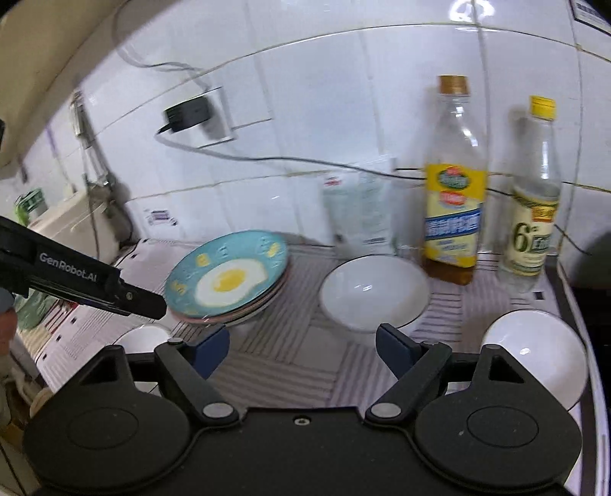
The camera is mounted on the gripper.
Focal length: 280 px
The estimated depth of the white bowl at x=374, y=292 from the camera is 342 mm.
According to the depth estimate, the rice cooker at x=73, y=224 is 501 mm from the camera.
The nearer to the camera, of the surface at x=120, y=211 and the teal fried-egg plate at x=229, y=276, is the teal fried-egg plate at x=229, y=276.
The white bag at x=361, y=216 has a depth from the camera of 390 mm.
